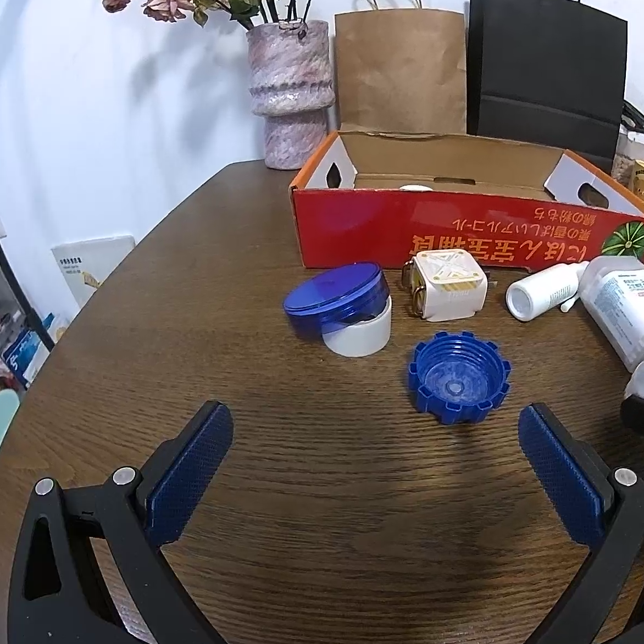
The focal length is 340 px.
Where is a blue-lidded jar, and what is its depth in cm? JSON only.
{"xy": [350, 294], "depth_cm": 18.3}
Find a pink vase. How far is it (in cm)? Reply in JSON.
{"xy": [289, 56], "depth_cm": 36.0}
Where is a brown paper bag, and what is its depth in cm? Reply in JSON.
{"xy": [399, 59], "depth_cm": 40.9}
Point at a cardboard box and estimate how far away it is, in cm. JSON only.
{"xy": [490, 205], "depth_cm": 22.4}
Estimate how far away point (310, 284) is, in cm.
21.5
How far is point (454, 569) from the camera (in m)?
0.106
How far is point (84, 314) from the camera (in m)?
0.231
